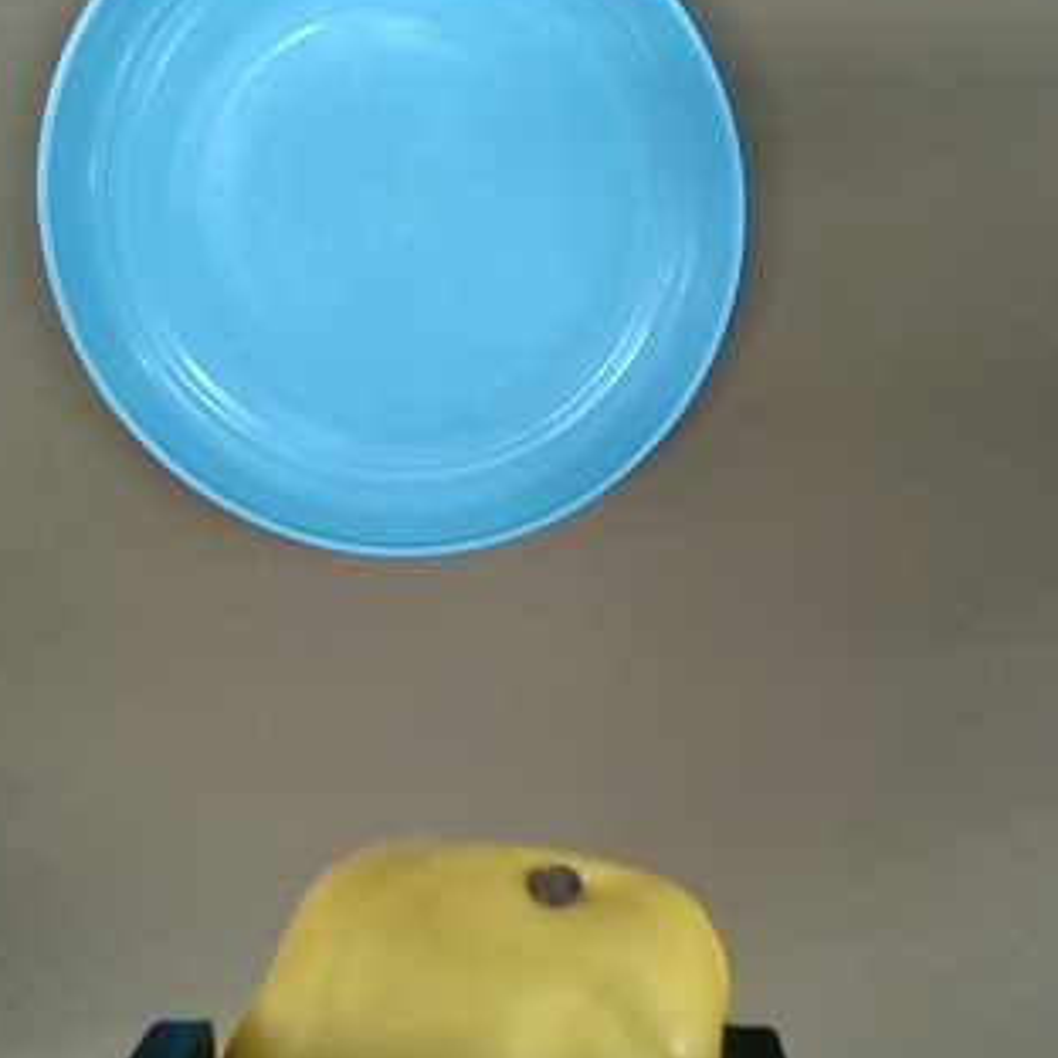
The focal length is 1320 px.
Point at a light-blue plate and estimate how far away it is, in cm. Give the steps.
Location: (395, 181)
Endpoints: (38, 198), (744, 198)
Size in the image = 744 − 38 = 706 px
True size ≈ 19.8 cm
Depth = focal length × true size / size in the image = 1320 × 19.8 / 706 = 37.0 cm
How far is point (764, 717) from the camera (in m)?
0.48
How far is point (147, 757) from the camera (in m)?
0.47
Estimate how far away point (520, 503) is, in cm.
41.9
